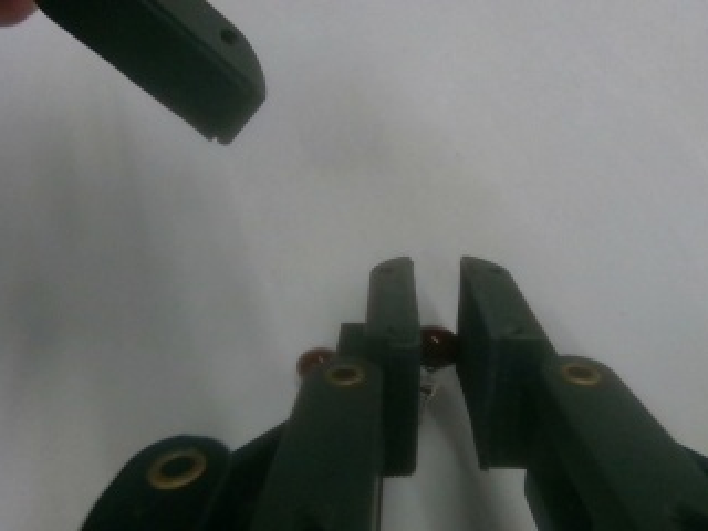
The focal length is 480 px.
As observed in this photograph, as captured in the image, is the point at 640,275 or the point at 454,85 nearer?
the point at 640,275

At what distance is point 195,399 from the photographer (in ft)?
0.40

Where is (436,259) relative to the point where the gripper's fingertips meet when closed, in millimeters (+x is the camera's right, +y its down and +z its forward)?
(6, -8, 24)

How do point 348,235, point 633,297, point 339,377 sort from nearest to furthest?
point 339,377 → point 633,297 → point 348,235

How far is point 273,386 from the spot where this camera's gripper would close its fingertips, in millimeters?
45

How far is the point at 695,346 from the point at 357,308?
86 millimetres

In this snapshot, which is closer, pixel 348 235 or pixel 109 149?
pixel 348 235

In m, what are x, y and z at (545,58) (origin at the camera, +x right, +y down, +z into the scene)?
(0.074, -0.080, 0.179)

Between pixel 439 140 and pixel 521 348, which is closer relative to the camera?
pixel 521 348

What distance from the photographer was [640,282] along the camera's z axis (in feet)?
0.40

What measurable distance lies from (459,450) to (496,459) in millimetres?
34

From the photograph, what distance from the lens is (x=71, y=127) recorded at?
184 millimetres

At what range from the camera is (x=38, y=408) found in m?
0.12

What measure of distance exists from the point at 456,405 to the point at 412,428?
1.29 inches

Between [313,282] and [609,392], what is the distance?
8.9 cm

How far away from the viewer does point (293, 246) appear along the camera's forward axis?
0.471 ft

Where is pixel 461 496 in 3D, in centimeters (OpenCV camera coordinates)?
(2.3, 5.0, 10.1)

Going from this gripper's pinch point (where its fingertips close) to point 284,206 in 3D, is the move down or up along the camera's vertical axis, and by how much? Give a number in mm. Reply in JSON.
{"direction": "up", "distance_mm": 25}

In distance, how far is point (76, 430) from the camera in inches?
4.74

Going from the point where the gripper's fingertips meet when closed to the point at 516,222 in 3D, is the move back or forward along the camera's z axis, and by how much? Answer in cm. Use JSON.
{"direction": "forward", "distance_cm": 2.7}

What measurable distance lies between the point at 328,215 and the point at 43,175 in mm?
101

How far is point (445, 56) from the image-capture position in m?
0.19

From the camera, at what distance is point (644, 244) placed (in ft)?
0.42

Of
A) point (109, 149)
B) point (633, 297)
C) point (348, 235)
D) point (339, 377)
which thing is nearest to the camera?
point (339, 377)

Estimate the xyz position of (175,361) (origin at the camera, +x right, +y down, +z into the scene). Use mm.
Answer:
(-45, 25, 127)

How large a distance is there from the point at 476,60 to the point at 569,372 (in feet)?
0.50

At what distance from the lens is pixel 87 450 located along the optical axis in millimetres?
117
